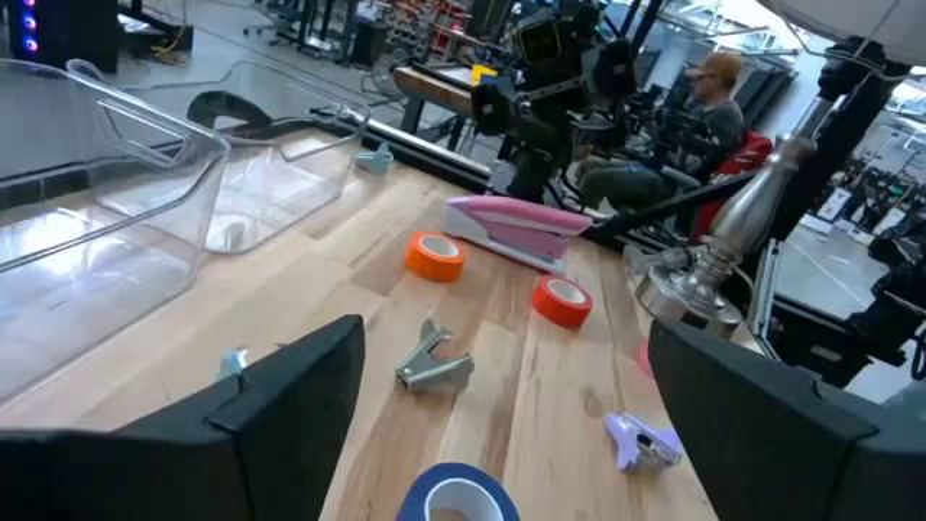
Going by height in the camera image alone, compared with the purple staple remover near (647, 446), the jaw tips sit higher.
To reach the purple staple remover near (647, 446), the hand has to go right.
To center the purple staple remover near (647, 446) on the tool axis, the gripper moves 12.0 centimetres to the right and 18.2 centimetres down.
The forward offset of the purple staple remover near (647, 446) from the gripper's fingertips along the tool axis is 17.4 centimetres.
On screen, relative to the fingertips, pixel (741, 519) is lower.
